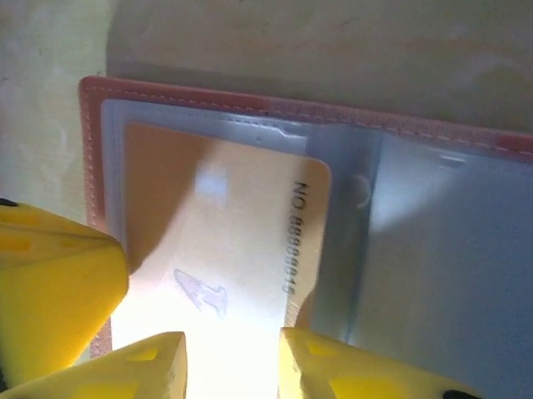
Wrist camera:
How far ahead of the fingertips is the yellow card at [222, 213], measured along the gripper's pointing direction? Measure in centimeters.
1.6 cm
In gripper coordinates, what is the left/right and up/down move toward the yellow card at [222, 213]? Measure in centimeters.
Left by 0.2 cm, up by 2.5 cm
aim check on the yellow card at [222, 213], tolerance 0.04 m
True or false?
True
